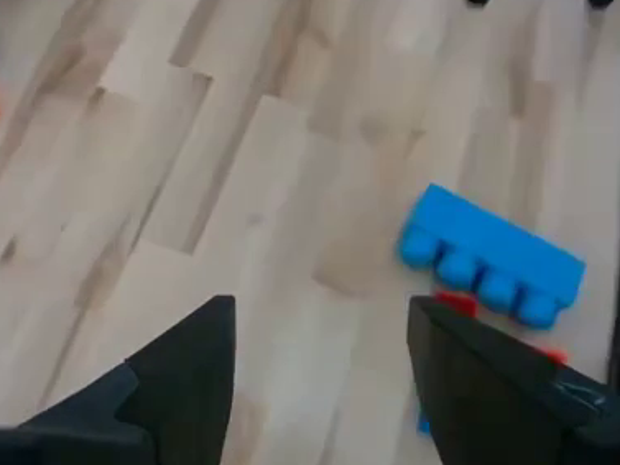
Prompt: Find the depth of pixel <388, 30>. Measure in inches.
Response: Approximately 19.4 inches.

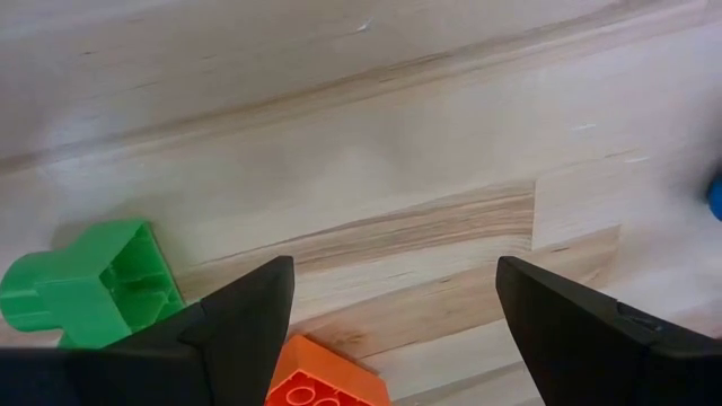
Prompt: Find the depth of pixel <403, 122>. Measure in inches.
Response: Approximately 5.2 inches.

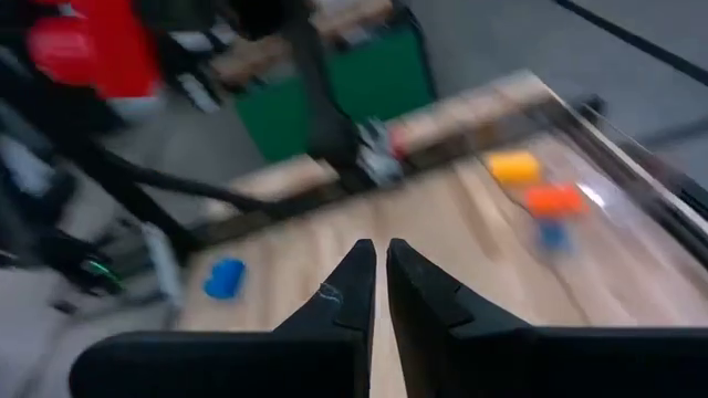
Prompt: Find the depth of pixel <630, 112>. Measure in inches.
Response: Approximately 65.6 inches.

